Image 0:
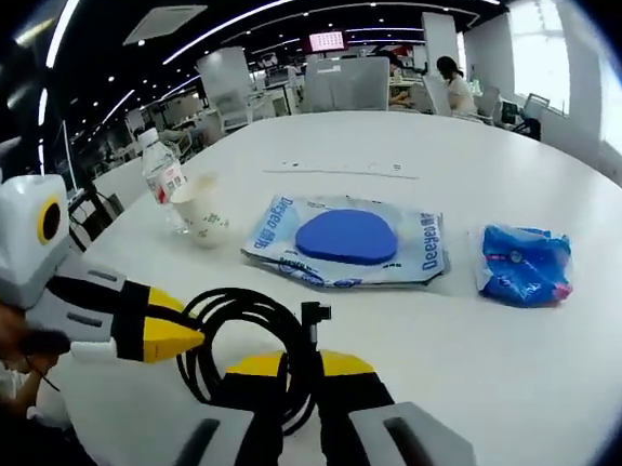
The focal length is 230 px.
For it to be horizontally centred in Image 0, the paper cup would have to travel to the right.
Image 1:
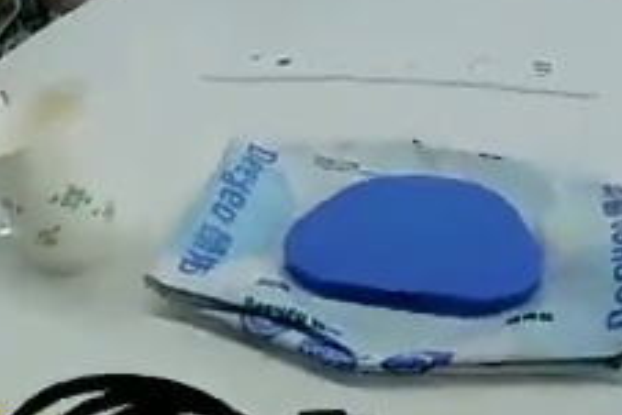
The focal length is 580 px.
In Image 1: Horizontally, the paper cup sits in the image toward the left.
